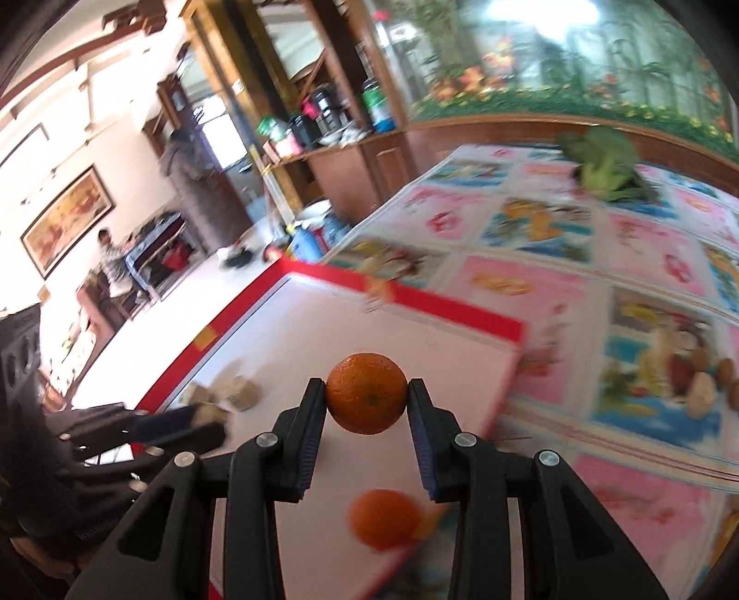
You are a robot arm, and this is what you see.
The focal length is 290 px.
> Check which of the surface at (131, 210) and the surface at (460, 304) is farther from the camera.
surface at (131, 210)
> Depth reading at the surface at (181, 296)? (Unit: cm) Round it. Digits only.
254
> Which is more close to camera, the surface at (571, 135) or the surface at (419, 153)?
surface at (571, 135)
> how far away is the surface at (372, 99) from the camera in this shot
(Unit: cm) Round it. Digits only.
106
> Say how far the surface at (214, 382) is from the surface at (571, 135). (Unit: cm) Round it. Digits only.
49
